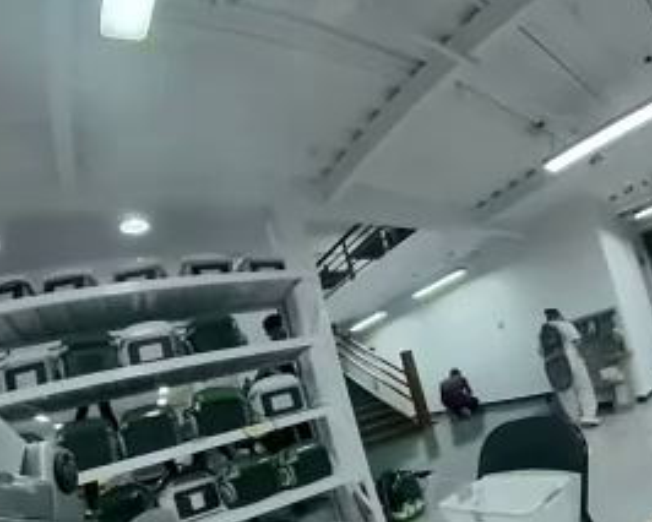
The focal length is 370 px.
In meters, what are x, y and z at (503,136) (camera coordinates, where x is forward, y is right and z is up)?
(3.075, 1.463, 1.167)

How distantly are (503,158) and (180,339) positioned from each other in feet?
10.30

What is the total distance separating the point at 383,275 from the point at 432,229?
2160mm

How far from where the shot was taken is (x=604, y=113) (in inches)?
107.77

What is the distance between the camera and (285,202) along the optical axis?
3145 mm

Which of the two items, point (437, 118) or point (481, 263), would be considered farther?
point (481, 263)

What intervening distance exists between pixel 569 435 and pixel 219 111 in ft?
8.49

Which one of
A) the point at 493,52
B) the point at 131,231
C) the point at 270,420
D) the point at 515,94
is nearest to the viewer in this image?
the point at 270,420

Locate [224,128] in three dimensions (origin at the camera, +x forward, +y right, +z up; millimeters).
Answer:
(2615, -683, 885)

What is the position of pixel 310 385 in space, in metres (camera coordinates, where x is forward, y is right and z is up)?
(2.532, -0.135, -0.854)

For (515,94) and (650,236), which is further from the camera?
(650,236)

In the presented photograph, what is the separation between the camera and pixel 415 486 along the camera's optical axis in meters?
2.35

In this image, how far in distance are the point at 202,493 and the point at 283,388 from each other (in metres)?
0.72

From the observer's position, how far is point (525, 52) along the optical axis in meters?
2.22

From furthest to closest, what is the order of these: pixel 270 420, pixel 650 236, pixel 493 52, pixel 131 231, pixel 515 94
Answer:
pixel 650 236 → pixel 131 231 → pixel 515 94 → pixel 493 52 → pixel 270 420

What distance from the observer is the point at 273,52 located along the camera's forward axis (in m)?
2.16

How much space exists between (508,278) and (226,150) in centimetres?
414.1

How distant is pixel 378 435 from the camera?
4760 millimetres

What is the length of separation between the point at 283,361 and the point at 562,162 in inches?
104.33

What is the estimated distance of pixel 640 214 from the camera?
13.013 feet

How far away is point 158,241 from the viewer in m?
3.07

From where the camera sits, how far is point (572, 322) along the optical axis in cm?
407.0
